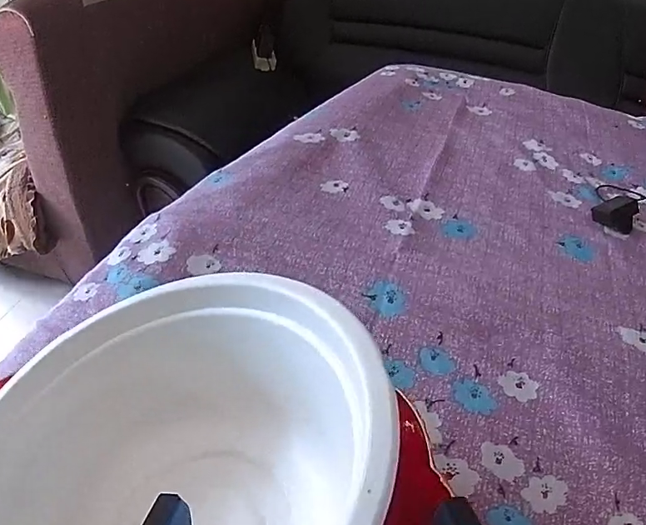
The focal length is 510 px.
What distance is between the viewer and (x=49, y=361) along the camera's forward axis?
0.165 meters

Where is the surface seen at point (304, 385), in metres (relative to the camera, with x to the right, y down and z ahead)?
(-0.006, 0.037, 0.153)

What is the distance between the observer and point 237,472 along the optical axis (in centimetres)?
15.9

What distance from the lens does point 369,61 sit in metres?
1.383

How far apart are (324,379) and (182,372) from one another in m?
0.058

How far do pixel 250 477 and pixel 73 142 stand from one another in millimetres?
1216

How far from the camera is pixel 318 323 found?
145 millimetres

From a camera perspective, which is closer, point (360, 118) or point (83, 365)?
point (83, 365)

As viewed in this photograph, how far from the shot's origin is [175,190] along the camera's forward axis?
1.291 m

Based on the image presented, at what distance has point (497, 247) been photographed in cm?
32.0

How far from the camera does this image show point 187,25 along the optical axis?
1337mm

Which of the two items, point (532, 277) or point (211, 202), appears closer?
point (532, 277)

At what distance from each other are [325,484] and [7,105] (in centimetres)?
245.5

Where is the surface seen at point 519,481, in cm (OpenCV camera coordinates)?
(8.4, 8.9, 19.0)

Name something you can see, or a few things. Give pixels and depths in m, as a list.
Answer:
- large white bowl (186, 462): 0.164 m

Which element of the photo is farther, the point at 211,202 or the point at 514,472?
the point at 211,202

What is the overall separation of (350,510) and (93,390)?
0.382ft

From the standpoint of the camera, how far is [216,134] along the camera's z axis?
3.970ft
